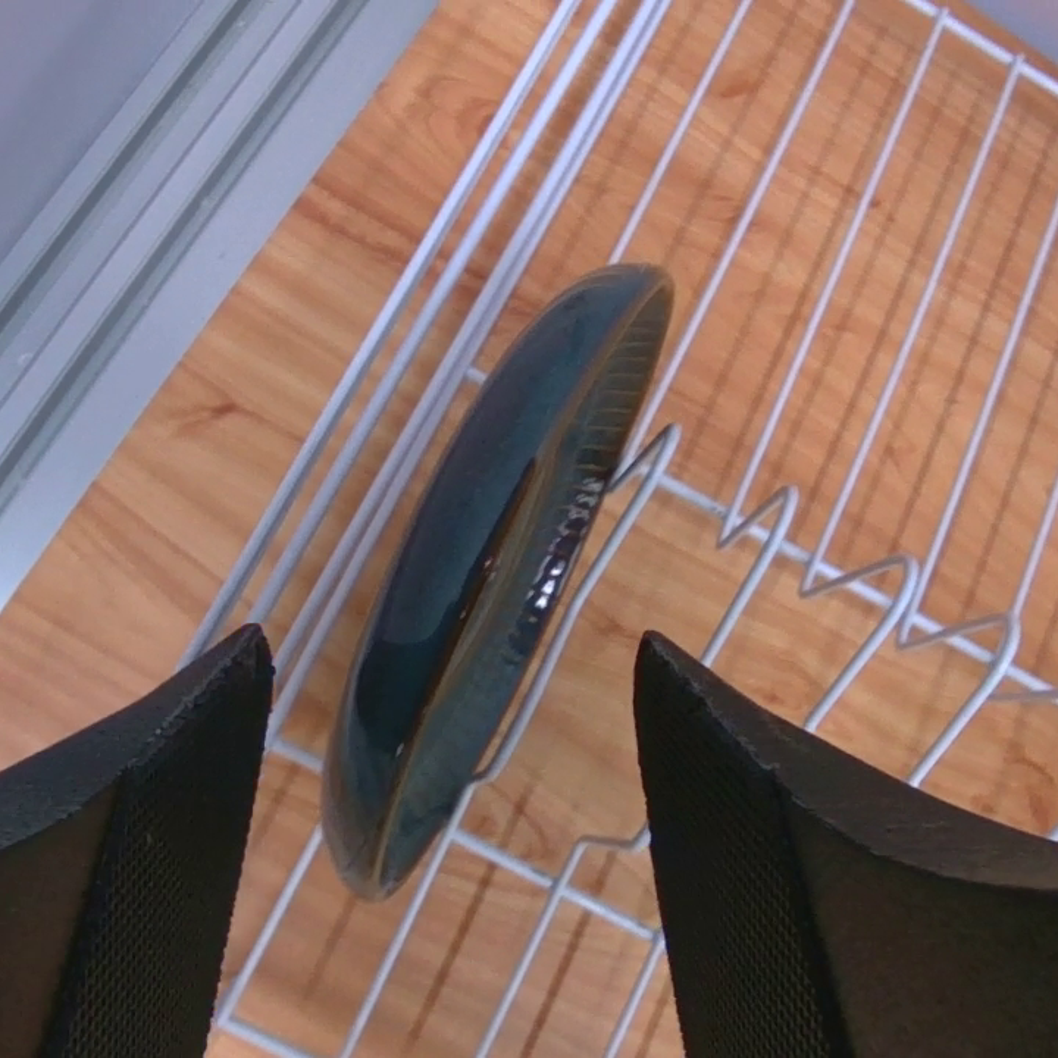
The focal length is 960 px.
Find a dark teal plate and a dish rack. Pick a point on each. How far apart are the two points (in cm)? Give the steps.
Dark teal plate: at (476, 585), depth ≈ 13.8 cm
Dish rack: at (986, 519), depth ≈ 30.6 cm
Gap across the image ≈ 16.9 cm
Depth gap = 30.6 - 13.8 = 16.8 cm
Distance = √(gap across the image² + depth gap²) = √(16.9² + 16.8²) = 23.8 cm
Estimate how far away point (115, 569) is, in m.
0.255
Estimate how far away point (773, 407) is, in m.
0.295
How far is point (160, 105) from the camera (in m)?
0.301
